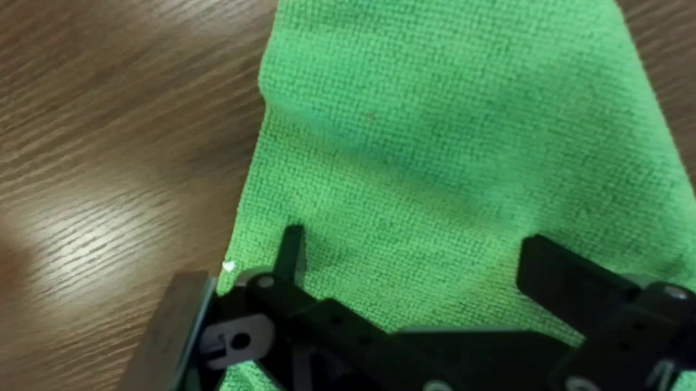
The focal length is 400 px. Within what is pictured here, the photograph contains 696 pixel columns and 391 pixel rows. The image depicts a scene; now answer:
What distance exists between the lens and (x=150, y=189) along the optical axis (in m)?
0.163

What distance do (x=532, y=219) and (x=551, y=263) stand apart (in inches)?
0.67

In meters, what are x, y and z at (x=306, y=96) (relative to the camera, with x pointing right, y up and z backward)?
(-0.015, 0.034, -0.136)

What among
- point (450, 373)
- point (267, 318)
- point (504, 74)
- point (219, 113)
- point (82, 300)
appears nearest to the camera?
point (450, 373)

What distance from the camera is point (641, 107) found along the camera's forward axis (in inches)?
4.94

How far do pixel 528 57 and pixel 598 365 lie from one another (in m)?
0.092

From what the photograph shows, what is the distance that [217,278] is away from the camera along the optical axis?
0.174m

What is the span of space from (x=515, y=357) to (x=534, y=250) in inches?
2.74

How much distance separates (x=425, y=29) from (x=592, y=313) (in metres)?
0.095

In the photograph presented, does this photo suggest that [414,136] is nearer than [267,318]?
No

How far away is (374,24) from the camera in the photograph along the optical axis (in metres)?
0.131

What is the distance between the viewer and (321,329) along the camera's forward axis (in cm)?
8.7

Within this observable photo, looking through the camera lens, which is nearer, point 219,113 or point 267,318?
point 267,318

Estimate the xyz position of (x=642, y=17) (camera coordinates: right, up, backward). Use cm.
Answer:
(9.0, 5.5, -12.3)

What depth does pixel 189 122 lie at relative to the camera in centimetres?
15.1

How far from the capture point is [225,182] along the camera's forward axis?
159mm

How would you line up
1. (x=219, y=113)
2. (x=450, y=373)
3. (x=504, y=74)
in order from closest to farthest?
(x=450, y=373) → (x=504, y=74) → (x=219, y=113)

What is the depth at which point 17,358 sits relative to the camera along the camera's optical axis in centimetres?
20.5

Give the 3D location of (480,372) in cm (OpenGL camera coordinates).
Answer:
(2.8, -3.7, -8.4)

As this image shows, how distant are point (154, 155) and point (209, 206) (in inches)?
1.14

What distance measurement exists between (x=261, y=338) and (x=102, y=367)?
141 millimetres

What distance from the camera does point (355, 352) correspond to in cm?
8.1

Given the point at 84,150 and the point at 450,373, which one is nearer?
the point at 450,373
